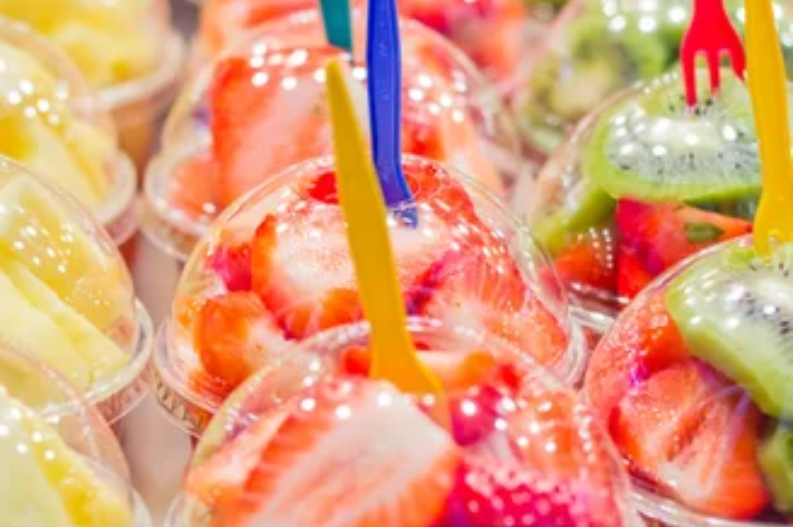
> Give an estimate of the distance between the clear plastic cup near [313, 284] and point [100, 1]. [millimeters] Answer in a sentence.
My estimate is 306mm.
> What's the depth of point [356, 349] in this frame in millimeters? Answer in a sentence.
That's 664mm.
> From the camera, how far is the yellow plastic fork near [375, 252] in millimeters? Tell me briefly.
Around 640mm.
> closer to camera: point [100, 1] or the clear plastic cup near [313, 284]? Answer in a sentence.
The clear plastic cup near [313, 284] is closer.
> am i right that point [110, 499] is further from camera than point [134, 30]
nope
> Please determine how far apart the yellow plastic fork near [375, 252] and point [134, 30] are. [millimeters] Answer in a sentence.
The distance is about 387mm.
> Give an estimate of the distance between point [110, 499] and point [356, 349]. [millimeters] Tell me briefly.
Estimated: 61mm.
